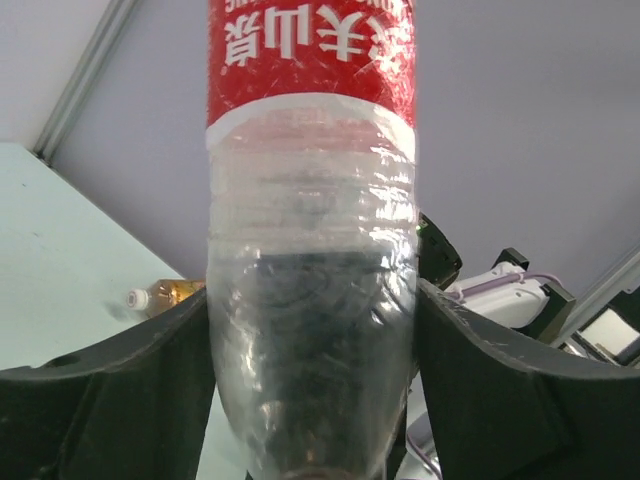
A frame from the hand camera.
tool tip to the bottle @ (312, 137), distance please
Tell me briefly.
Straight-line range from the fingertips to the bottle @ (312, 137): 6.6 cm.
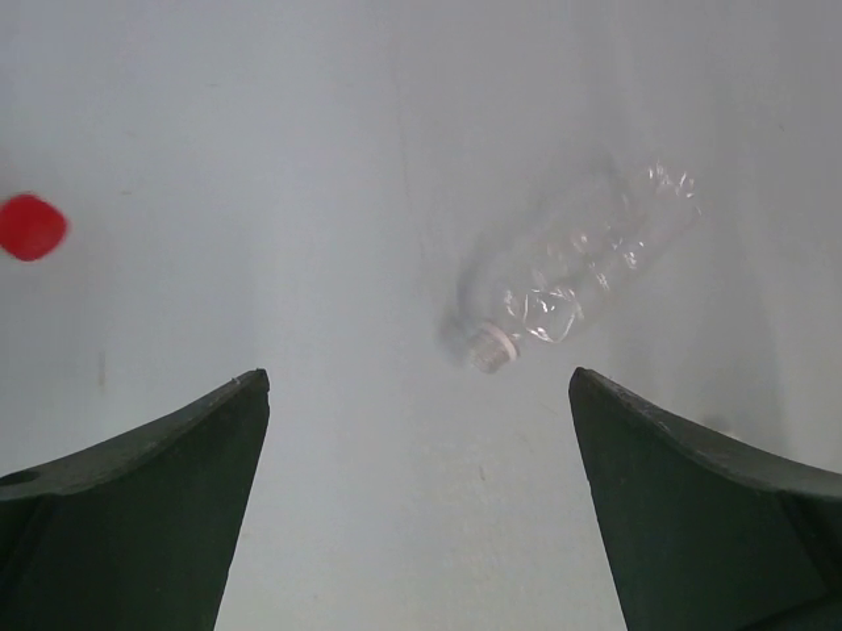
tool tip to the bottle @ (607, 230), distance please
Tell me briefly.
Straight-line range from the fingertips to the bottle @ (607, 230): 30.5 cm.
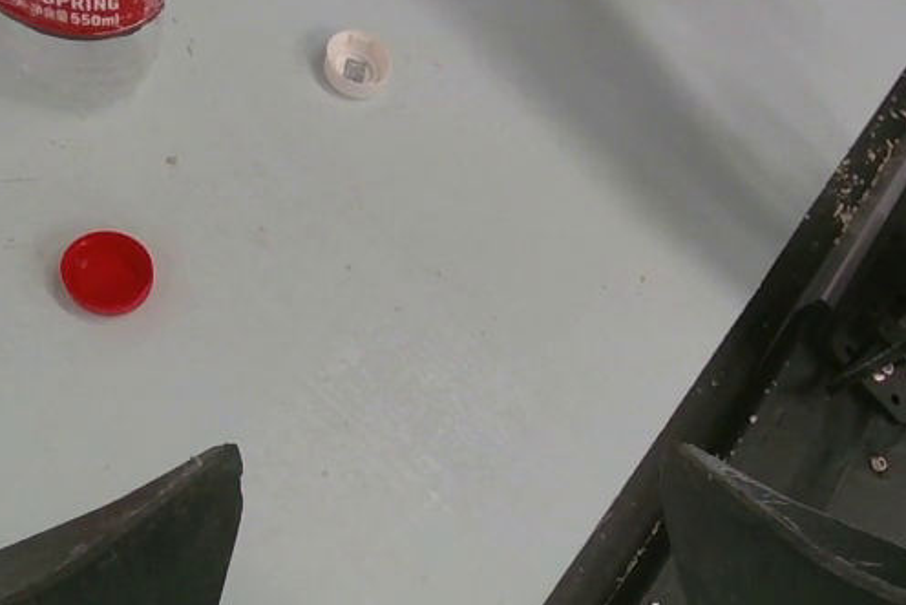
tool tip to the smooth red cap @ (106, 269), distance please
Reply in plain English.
Straight-line range from the fingertips to the smooth red cap @ (106, 269): 19.4 cm.
